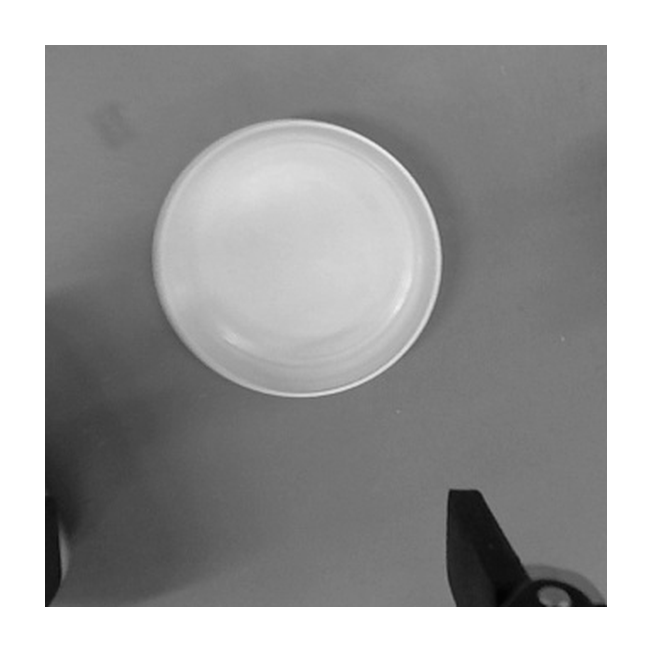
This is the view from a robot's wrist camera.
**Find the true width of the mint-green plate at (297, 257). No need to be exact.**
roughly 20 centimetres

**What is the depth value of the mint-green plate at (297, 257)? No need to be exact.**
roughly 47 centimetres

